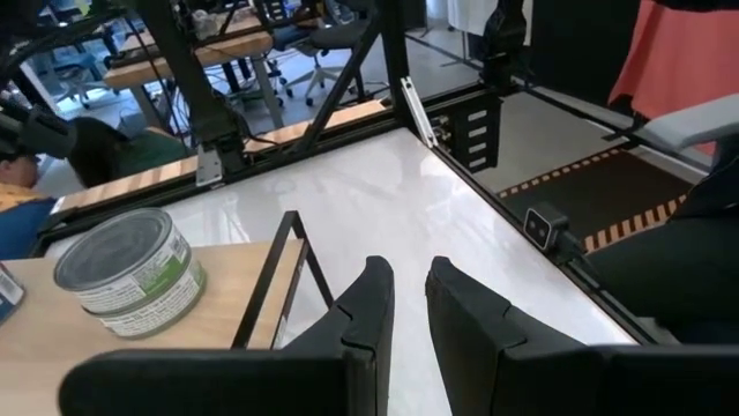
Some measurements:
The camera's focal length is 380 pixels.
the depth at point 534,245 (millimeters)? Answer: ~493 millimeters.
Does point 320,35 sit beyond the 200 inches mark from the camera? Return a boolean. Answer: False
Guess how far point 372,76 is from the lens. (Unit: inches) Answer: ~116.1 inches.
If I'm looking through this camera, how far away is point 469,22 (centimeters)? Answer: ~297.8 centimeters.
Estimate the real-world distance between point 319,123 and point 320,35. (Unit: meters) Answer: ~1.893 meters.
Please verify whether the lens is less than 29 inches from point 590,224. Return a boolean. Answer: False
